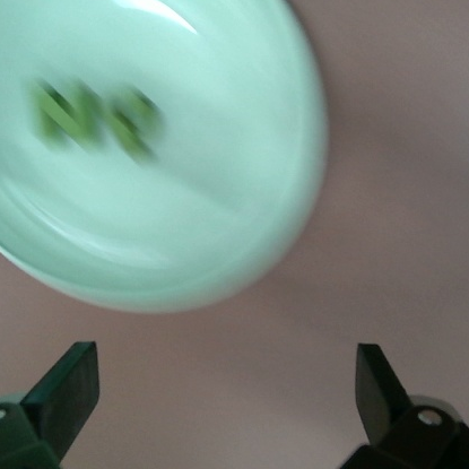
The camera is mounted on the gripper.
- remaining stroke from the gripper tips to the pale green plate @ 162,10: 5.3 cm
- left/right shift for the pale green plate @ 162,10: 3.3 cm to the left
